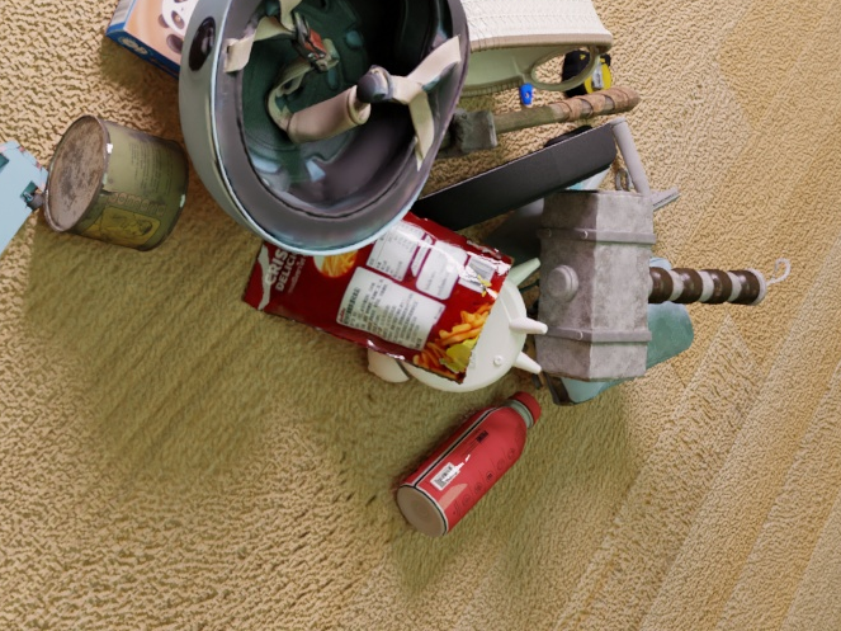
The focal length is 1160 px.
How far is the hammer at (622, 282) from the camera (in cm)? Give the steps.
Edge pixels: (538, 289), (767, 289)
Physical size across the line of sight ~ 22.8 cm
Apparent size = 767 - 538 = 229 px
Depth = focal length * physical size / apparent size = 1160 * 22.8 / 229 = 115.5 cm
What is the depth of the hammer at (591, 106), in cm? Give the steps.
Edge pixels: (445, 137), (639, 94)
Physical size across the line of sight ~ 20.1 cm
Apparent size = sqrt((639 - 445)**2 + (137 - 94)**2) = 199 px
Depth = focal length * physical size / apparent size = 1160 * 20.1 / 199 = 117.2 cm
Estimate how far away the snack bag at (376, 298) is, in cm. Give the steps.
Edge pixels: (264, 245), (484, 325)
Physical size across the line of sight ~ 20.3 cm
Apparent size = sqrt((484 - 264)**2 + (325 - 245)**2) = 234 px
Depth = focal length * physical size / apparent size = 1160 * 20.3 / 234 = 100.6 cm
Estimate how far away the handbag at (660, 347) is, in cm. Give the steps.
Edge pixels: (669, 263), (554, 401)
Physical size across the line of sight ~ 18.9 cm
Apparent size = sqrt((669 - 554)**2 + (401 - 263)**2) = 180 px
Depth = focal length * physical size / apparent size = 1160 * 18.9 / 180 = 121.8 cm
